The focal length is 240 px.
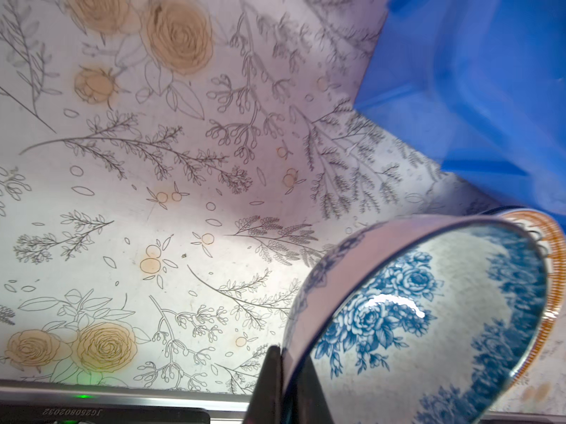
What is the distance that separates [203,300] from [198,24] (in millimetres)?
175

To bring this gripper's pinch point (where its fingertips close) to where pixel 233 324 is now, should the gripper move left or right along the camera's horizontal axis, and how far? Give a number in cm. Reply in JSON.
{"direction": "left", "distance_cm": 4.2}

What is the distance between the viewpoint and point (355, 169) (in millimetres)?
198

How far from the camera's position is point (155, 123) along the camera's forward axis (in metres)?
0.15

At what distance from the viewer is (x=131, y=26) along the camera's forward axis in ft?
0.47

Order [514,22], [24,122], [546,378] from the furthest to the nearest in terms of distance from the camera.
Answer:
[546,378]
[514,22]
[24,122]

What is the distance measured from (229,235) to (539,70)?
0.32 metres

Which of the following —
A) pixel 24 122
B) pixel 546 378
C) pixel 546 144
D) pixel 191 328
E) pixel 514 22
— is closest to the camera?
pixel 546 144

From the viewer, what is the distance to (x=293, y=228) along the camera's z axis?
193 millimetres

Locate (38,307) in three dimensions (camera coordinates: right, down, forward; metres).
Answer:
(-0.158, 0.058, 0.154)

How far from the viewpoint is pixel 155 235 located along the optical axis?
16.6 centimetres

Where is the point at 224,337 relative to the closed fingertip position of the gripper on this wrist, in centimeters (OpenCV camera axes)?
(-4.9, 4.3, 10.2)

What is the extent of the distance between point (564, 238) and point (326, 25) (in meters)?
0.28

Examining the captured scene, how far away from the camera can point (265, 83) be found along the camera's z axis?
0.17 m

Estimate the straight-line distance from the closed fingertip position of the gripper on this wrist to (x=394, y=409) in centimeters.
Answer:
7.5

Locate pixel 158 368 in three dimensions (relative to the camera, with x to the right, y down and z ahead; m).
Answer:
(-0.097, 0.115, 0.183)

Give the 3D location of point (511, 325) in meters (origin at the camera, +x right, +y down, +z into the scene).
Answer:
(0.105, 0.049, 0.104)

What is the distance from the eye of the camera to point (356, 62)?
182 millimetres

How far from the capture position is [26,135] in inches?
5.46

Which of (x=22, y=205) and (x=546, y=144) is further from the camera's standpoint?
(x=22, y=205)

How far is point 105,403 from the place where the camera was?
176mm

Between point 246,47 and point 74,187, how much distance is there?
135 millimetres

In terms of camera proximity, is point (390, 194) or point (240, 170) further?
point (390, 194)

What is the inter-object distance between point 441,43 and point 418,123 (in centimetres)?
6.5

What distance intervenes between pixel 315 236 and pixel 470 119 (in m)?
0.12

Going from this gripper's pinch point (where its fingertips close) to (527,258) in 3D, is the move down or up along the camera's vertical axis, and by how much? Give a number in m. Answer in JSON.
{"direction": "up", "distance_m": 0.038}

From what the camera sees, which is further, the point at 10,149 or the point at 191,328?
the point at 191,328
